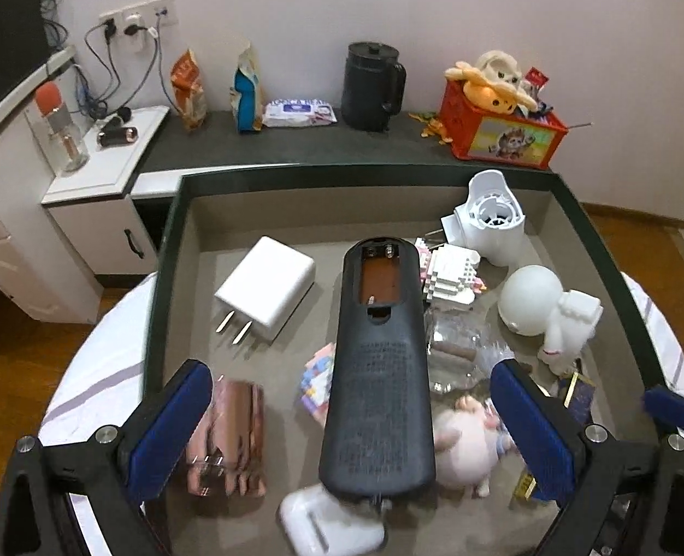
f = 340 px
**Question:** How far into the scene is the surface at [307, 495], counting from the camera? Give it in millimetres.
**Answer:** 133

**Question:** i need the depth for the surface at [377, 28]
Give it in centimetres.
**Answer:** 71.9

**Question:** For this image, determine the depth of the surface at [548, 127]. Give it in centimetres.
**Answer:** 72.6

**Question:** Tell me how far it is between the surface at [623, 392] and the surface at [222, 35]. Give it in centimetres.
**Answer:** 104.1

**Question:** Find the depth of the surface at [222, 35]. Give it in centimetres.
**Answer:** 69.2

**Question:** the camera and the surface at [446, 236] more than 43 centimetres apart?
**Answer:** No.

